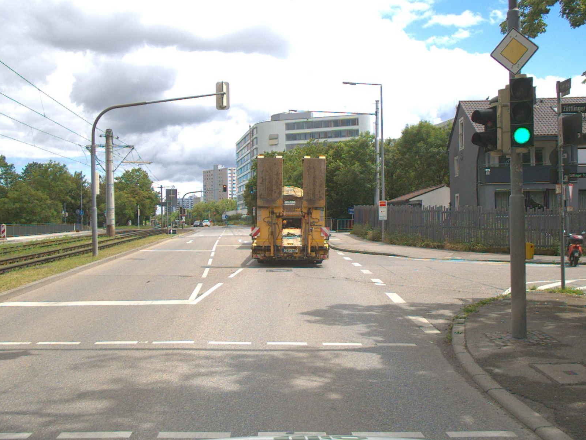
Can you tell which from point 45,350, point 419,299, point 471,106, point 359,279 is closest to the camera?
point 45,350

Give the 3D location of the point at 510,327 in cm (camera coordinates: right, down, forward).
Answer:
(290, 136, 790)

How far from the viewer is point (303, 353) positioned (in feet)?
22.5

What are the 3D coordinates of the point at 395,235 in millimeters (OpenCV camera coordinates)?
(5332, 746, 30886)

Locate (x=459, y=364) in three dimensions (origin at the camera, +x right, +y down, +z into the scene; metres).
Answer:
(1.84, 1.51, 6.52)

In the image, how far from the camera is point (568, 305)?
9.96 m

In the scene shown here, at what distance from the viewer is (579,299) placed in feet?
35.9

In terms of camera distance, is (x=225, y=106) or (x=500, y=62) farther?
(x=225, y=106)

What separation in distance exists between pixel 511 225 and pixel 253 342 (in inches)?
876

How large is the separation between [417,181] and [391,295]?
51337mm

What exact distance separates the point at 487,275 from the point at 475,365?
11.5m

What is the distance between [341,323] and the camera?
887 centimetres

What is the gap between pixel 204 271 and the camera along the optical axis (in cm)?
1731

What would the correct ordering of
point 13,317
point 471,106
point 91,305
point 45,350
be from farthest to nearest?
point 471,106
point 91,305
point 13,317
point 45,350

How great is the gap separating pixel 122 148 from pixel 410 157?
994 inches

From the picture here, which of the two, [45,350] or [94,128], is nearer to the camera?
[45,350]

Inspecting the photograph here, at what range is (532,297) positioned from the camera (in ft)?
36.9

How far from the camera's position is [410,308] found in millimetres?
10435

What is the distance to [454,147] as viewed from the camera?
44.0 m

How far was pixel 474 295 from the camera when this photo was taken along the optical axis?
1246 cm

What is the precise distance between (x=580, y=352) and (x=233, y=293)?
23.1 ft

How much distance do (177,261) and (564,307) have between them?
14.3 meters

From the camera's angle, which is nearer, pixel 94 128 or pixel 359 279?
pixel 359 279
